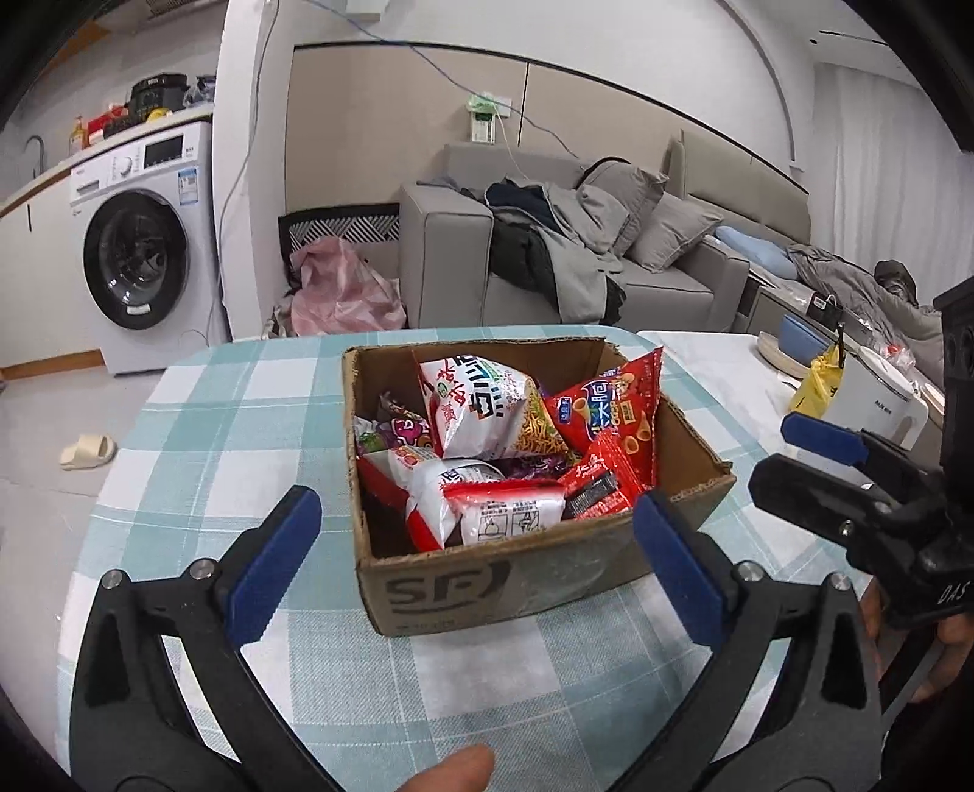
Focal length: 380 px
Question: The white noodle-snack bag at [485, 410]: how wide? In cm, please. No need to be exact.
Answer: 8

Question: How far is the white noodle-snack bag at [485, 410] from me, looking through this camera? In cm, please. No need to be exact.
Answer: 25

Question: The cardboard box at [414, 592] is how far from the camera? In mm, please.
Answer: 164

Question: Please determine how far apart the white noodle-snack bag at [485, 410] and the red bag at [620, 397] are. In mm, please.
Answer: 104

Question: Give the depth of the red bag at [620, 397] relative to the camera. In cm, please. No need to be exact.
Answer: 27

